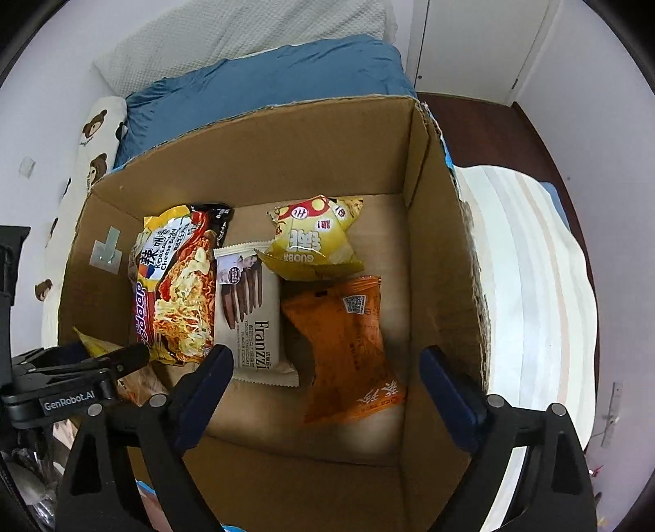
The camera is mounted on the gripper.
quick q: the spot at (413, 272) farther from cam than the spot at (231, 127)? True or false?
true
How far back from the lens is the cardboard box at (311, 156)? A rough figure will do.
18 cm
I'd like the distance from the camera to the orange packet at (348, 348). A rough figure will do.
17 cm
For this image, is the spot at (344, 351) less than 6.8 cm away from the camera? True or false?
false
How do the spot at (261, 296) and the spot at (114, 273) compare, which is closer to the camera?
the spot at (261, 296)
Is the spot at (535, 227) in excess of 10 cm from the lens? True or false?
true
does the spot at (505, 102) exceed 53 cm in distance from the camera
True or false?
true
